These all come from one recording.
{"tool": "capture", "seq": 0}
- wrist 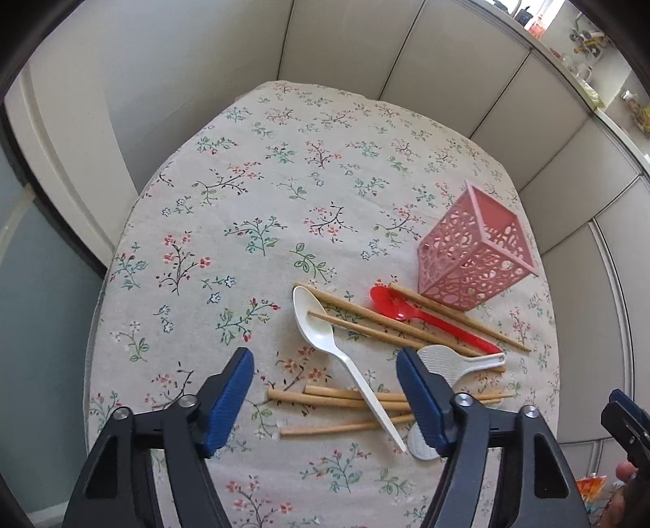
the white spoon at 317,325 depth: 20.5cm
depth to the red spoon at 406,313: 22.5cm
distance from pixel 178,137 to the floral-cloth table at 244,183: 29.8cm
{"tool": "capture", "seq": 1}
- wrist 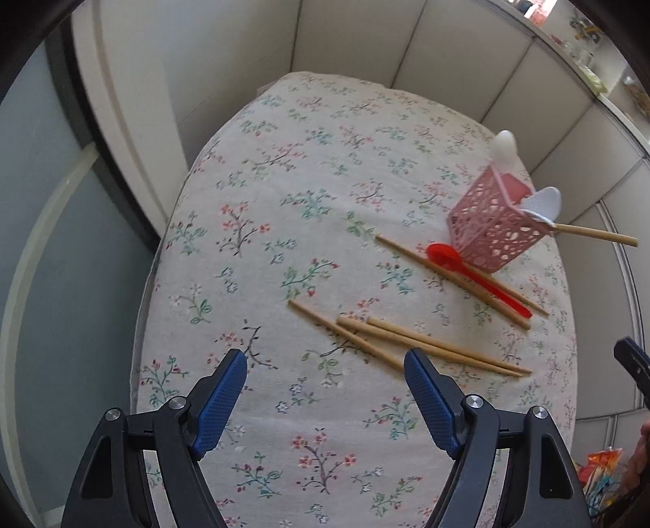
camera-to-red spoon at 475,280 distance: 24.7cm
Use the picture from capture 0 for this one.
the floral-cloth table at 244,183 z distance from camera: 24.7cm
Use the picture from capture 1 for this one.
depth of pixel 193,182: 21.7cm
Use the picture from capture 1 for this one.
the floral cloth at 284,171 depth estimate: 26.1cm
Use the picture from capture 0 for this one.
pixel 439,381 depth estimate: 8.3cm
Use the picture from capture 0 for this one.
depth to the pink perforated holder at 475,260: 17.6cm
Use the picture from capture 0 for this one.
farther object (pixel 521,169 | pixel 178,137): pixel 521,169
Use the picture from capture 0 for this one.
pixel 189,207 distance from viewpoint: 21.6cm
